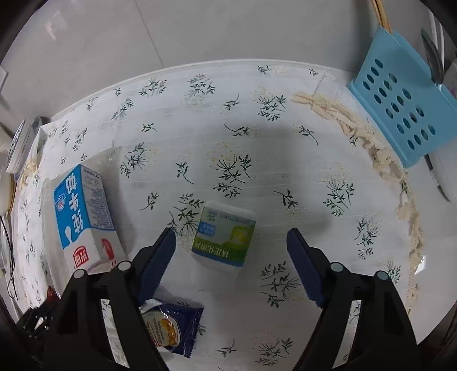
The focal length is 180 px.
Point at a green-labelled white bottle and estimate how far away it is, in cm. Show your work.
Position in the image: (226, 238)
Edges: (193, 240), (246, 255)
Span in pixels = √((246 - 193)² + (255 - 240)²) = 55 px
Actual span ≈ 3.9 cm
Distance = focal length · actual span / span in pixels = 180 · 3.9 / 55 = 12.8 cm
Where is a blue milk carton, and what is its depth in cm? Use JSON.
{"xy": [83, 214], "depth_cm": 12.2}
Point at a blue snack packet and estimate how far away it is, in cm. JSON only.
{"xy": [171, 328], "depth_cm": 11.7}
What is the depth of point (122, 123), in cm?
20.6
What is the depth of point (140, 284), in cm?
6.2
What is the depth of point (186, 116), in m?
0.20
